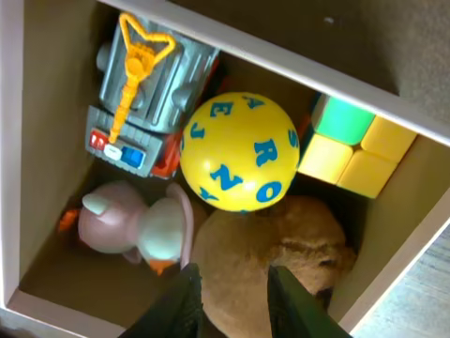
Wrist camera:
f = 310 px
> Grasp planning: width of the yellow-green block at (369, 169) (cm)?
2.4cm
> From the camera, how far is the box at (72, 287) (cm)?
19.6cm
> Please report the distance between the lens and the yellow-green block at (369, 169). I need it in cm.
16.5cm
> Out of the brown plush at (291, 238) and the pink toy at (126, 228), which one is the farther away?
the pink toy
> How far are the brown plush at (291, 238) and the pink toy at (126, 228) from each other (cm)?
11.4cm
